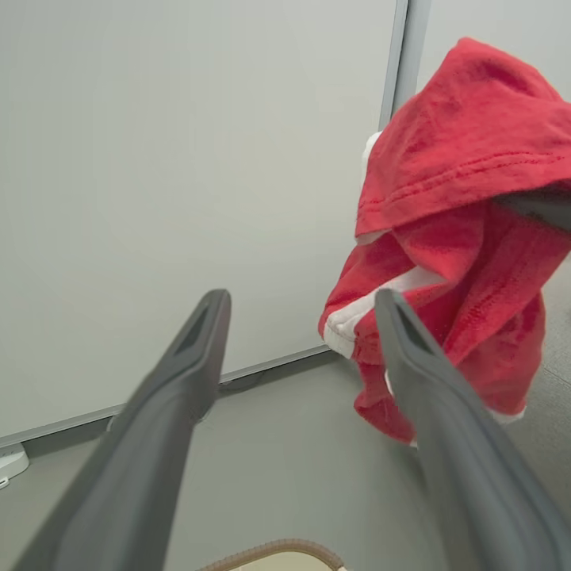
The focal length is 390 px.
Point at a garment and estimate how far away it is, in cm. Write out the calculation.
Position in the image: (479, 141)
Edge pixels: (358, 213), (547, 279)
Apparent size = sqrt((547 - 358)^2 + (279 - 213)^2) = 200 px
Physical size ≈ 9.3 cm
Distance = focal length * physical size / apparent size = 390 * 9.3 / 200 = 18.1 cm
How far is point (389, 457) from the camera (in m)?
0.729
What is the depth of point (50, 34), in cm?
44.5
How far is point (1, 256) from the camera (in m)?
0.509
